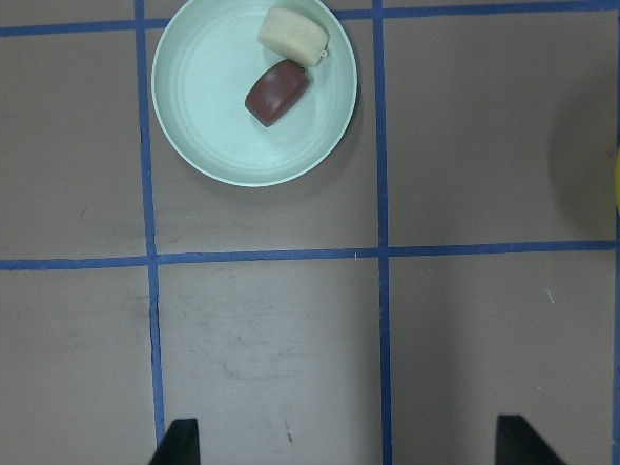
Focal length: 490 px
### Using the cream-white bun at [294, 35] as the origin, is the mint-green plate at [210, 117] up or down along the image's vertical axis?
down

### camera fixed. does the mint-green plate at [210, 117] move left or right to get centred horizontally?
right

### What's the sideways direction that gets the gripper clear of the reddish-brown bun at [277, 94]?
right

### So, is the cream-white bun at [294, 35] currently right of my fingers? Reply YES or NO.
NO

